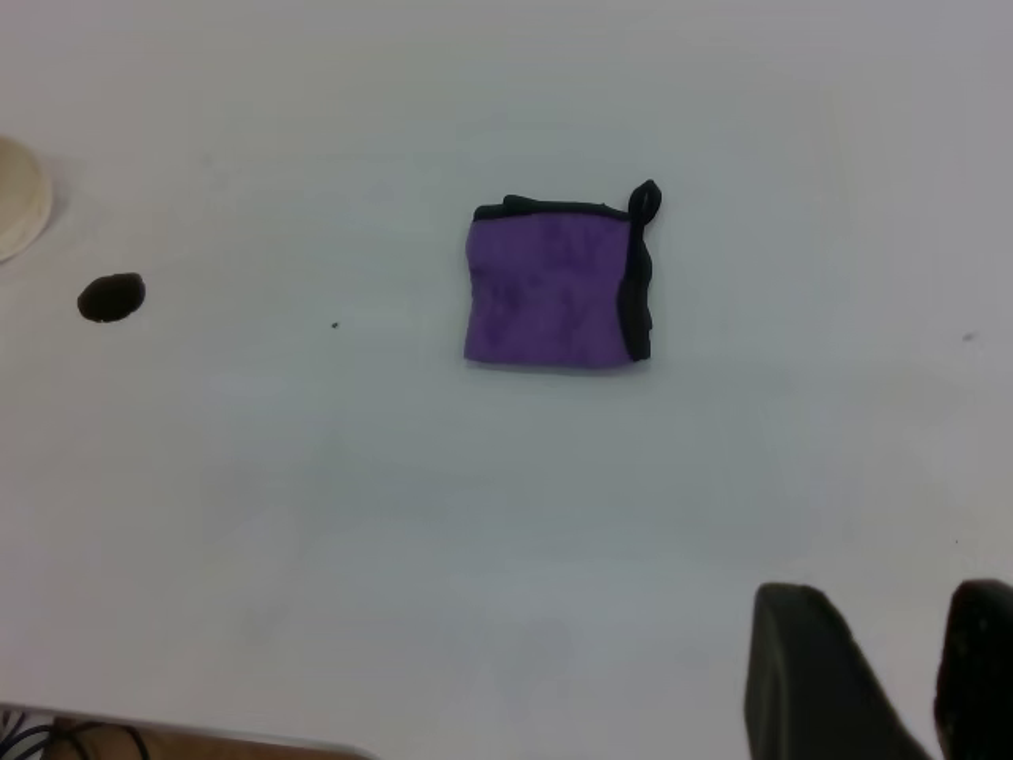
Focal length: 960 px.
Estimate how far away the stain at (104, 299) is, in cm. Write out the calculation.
Actual span ≈ 4.3 cm
Opposite edges: (77, 305), (144, 292)
Span in pixels = √((144 - 77)² + (305 - 292)²) = 68 px
Distance = focal length · actual span / span in pixels = 960 · 4.3 / 68 = 60.7 cm
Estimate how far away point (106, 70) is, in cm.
74.2
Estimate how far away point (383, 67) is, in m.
0.71
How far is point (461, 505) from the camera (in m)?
0.52
